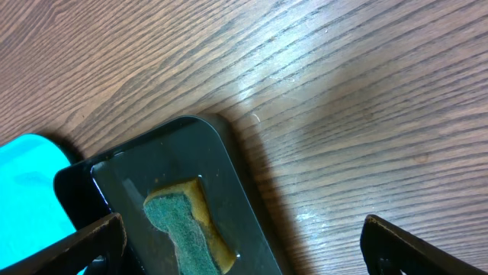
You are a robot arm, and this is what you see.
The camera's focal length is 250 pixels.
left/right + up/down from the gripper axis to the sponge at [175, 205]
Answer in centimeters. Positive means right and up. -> (-5.8, -7.2)
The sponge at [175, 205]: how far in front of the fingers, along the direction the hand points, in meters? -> 0.097
